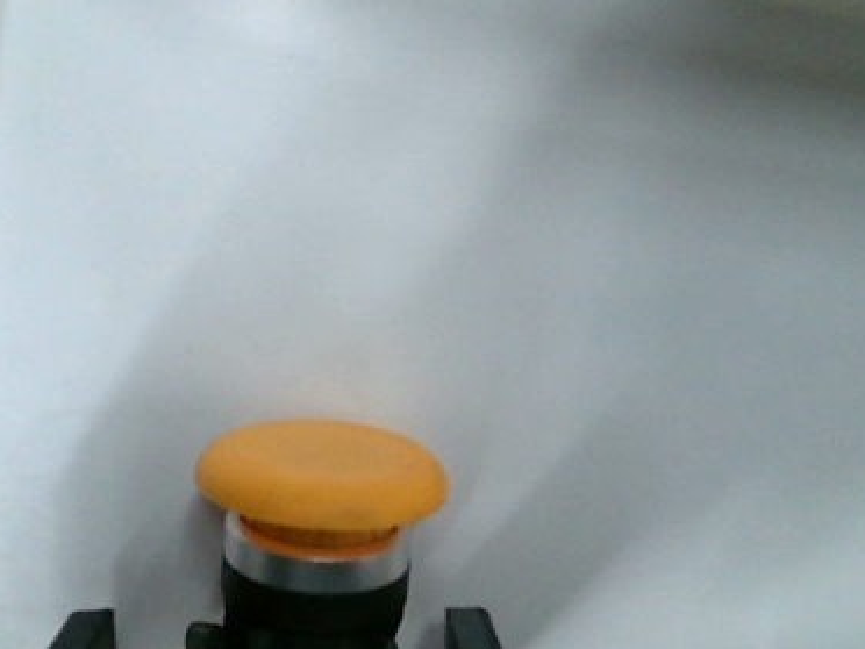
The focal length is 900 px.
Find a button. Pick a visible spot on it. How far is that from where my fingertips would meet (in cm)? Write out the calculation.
Where the fingertips would meet: pixel (279, 647), depth ≈ 16.4 cm
Button: pixel (322, 475), depth ≈ 14.0 cm
Forward = object depth - fingertip depth = 14.0 - 16.4 = -2.4 cm
Right of the fingertips ≈ 0.8 cm
Down from the fingertips ≈ -3.5 cm
Total distance = √(forward² + right² + down²) = √((-2.4)² + 0.8² + (-3.5)²) = 4.3 cm
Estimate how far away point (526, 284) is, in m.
0.16
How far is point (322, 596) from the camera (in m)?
0.14
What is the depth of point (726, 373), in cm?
16.2
